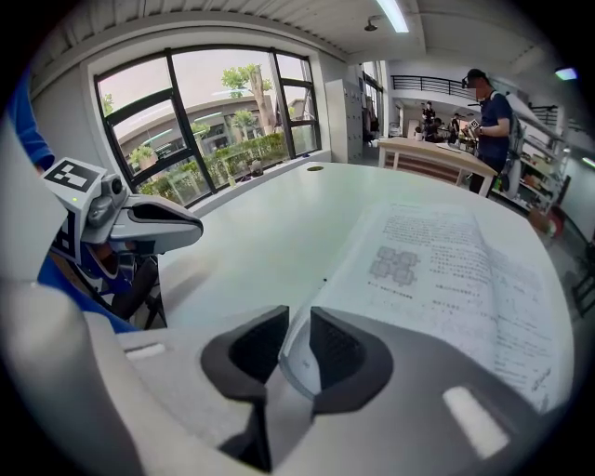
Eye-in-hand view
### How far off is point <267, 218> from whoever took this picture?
268 mm.

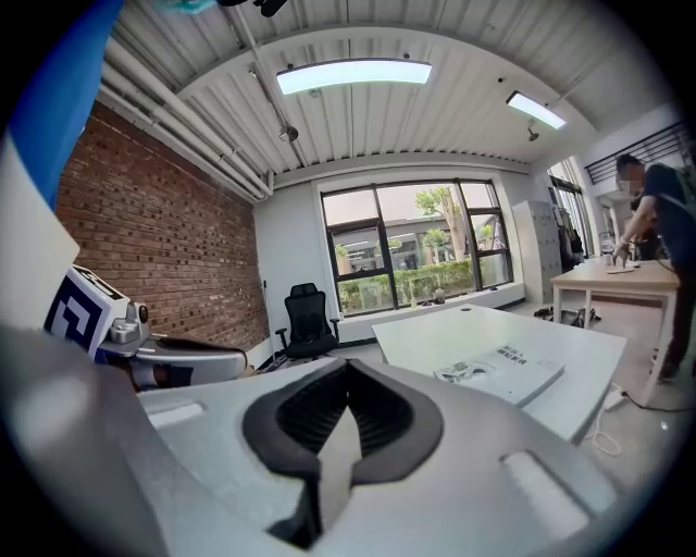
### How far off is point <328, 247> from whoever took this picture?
2664 mm.

